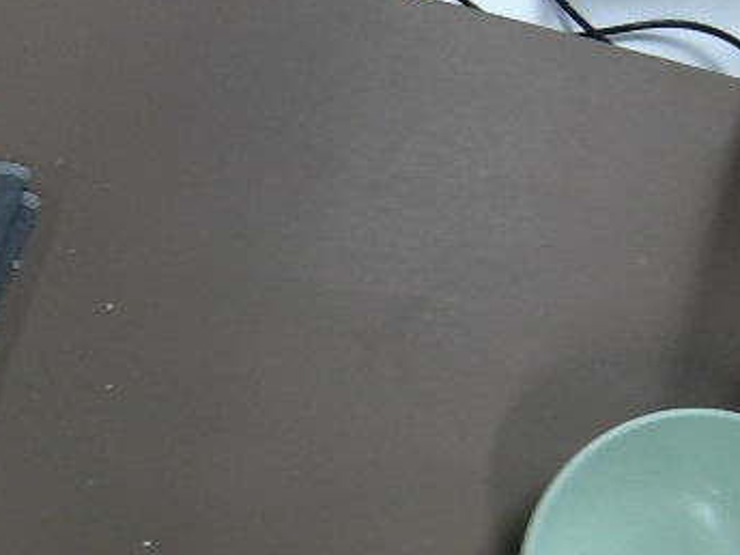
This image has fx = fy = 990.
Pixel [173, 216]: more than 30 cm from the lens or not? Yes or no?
yes

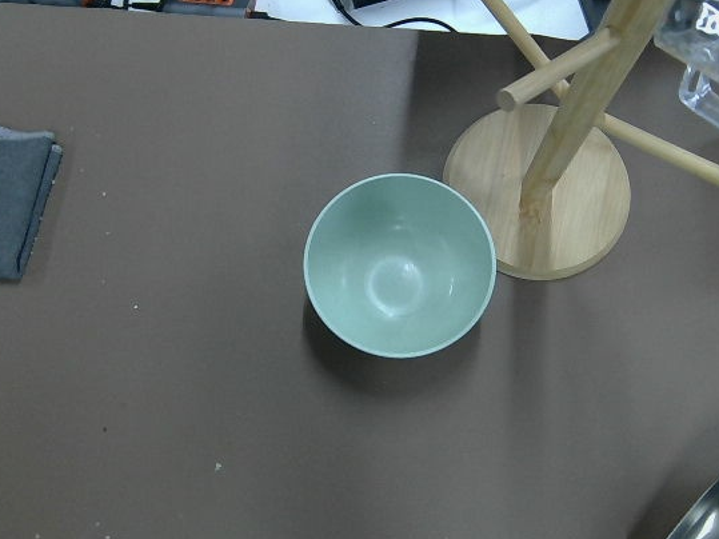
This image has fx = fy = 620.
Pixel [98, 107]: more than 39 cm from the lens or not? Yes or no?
yes

